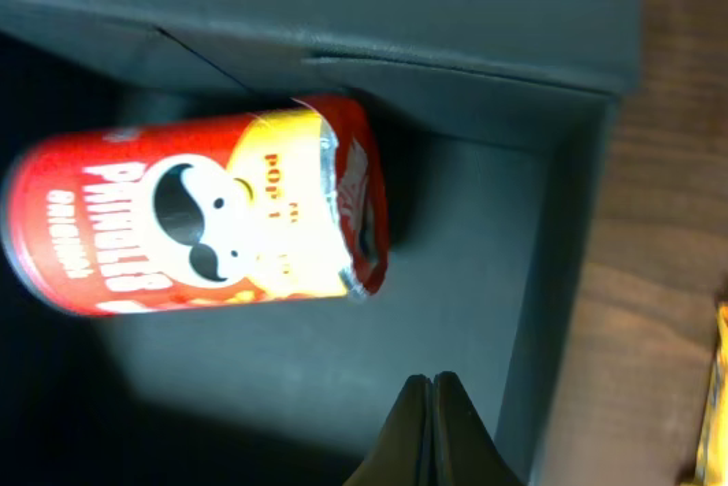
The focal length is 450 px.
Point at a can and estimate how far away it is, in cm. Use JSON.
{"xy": [215, 211], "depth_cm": 12.4}
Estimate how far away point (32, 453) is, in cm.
18.5
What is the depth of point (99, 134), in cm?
13.9
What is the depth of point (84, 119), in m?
0.179
